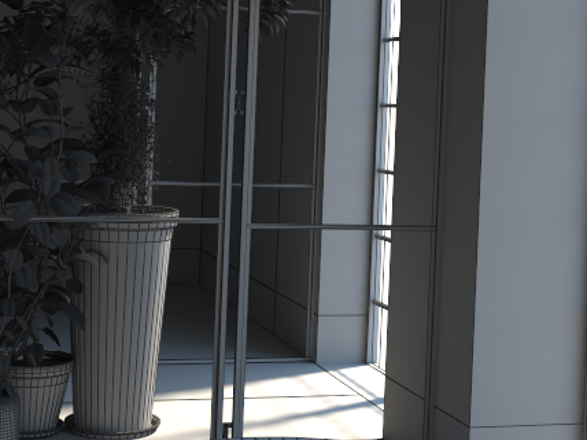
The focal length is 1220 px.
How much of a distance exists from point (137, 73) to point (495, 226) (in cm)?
167

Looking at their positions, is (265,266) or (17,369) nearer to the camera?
(17,369)

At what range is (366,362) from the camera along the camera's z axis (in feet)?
26.1

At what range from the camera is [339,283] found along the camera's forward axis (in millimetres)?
7886

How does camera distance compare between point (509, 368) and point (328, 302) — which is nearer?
point (509, 368)

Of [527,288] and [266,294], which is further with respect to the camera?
[266,294]

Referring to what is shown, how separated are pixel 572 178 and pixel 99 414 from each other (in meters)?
2.51

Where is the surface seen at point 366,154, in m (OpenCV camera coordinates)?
(0.47, -0.43, 7.86)

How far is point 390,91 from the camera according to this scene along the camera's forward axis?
25.2 ft

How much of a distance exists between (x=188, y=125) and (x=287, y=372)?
4007 mm

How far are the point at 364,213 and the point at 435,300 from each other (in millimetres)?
2401

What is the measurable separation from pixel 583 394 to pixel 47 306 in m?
2.63

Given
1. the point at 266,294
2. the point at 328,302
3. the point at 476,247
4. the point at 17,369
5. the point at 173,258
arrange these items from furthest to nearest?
the point at 173,258
the point at 266,294
the point at 328,302
the point at 17,369
the point at 476,247

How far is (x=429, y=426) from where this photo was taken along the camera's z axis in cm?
558

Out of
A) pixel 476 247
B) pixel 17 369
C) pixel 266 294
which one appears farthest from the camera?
pixel 266 294

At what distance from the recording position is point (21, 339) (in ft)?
18.7

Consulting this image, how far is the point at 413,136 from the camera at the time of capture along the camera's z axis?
5829mm

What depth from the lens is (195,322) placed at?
9.19 meters

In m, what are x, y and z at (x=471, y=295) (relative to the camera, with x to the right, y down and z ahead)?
(0.75, 0.32, 5.21)

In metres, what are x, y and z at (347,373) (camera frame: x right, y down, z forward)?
(0.34, 0.95, 7.65)

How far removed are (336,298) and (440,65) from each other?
2757mm

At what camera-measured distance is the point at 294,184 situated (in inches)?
308

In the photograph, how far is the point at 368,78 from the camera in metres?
7.81
